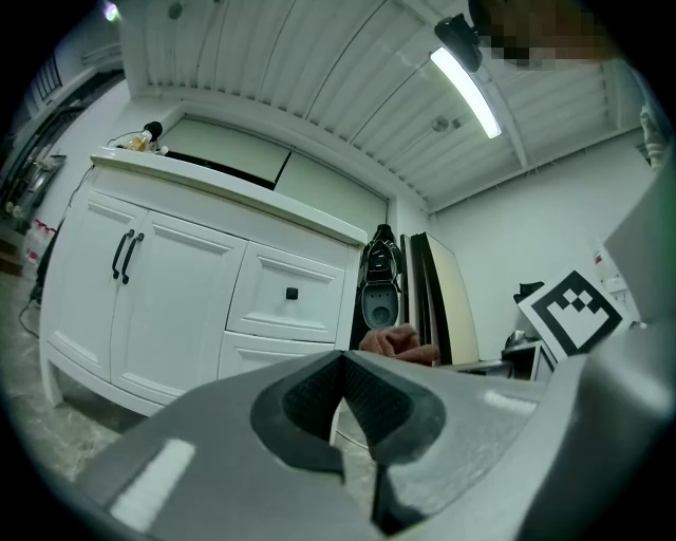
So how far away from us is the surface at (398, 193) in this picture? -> 2.38 m
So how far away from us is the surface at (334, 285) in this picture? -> 0.48 m
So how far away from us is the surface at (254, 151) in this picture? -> 1.63 m
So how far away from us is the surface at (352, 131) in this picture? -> 1.80 m
